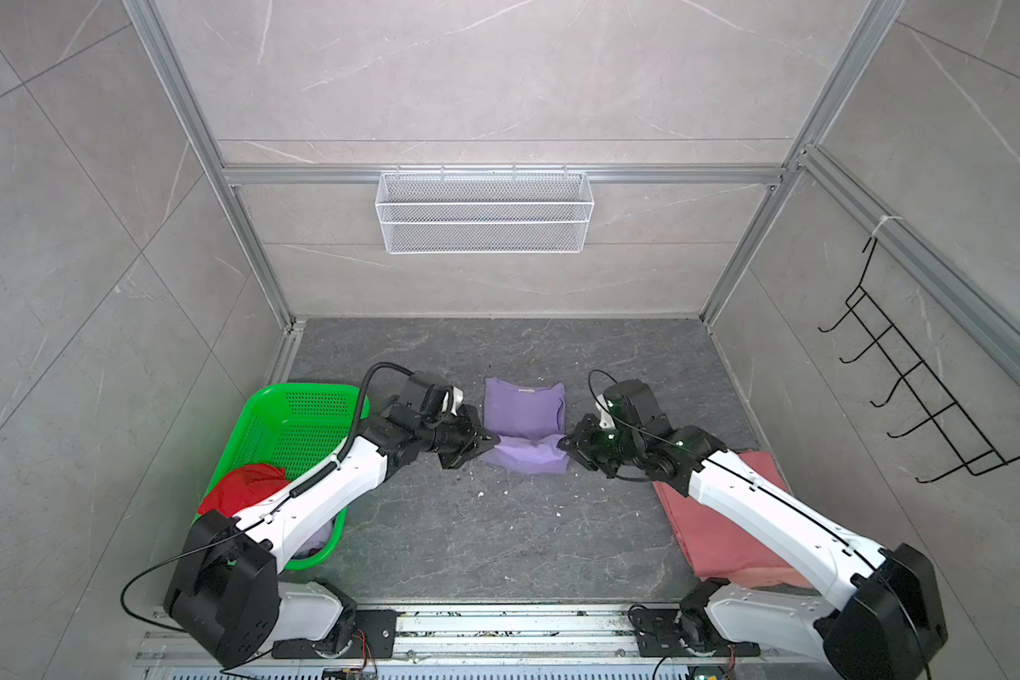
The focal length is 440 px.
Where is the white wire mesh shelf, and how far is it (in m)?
(562, 214), 0.903 m
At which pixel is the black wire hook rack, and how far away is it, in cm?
(884, 333), 73.1 cm
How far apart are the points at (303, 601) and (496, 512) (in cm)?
42.1
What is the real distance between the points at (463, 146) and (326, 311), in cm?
61.5
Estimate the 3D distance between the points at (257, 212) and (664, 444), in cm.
97.4
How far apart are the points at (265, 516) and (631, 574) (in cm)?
66.5
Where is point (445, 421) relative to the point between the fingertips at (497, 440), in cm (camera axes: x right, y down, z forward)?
-8.6, -4.7, -8.7
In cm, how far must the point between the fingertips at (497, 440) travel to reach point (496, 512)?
18.8
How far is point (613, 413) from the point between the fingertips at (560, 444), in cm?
18.8
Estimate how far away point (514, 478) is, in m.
0.93
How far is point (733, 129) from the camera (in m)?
0.88
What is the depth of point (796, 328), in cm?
96.6
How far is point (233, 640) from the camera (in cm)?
40.7
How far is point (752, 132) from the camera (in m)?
0.88
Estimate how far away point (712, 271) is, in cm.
114.8
